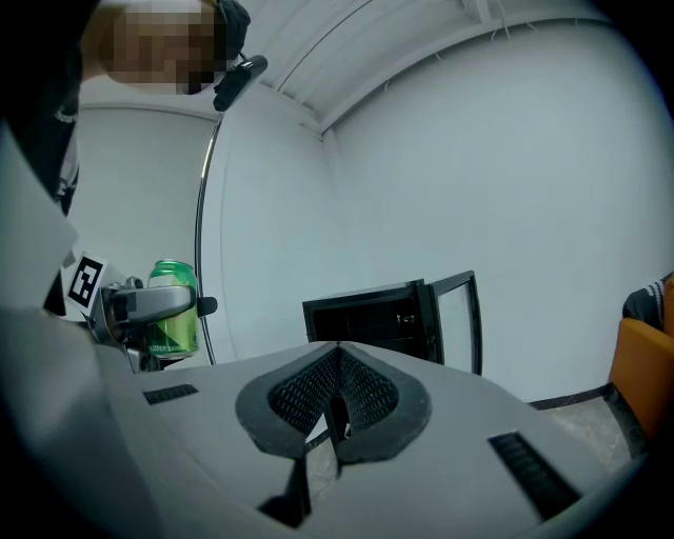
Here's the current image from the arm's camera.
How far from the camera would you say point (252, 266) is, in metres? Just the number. 0.771
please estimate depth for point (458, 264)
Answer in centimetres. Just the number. 82.7
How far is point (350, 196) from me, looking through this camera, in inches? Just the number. 52.0
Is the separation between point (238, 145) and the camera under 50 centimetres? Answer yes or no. No
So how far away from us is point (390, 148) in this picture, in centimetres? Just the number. 106.1
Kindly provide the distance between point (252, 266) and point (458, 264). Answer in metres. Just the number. 1.174
